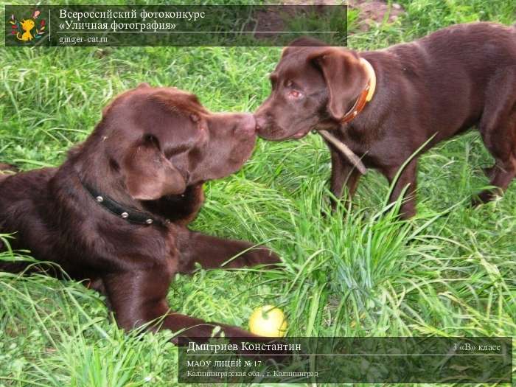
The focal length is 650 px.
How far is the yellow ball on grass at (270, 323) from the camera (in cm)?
302.1
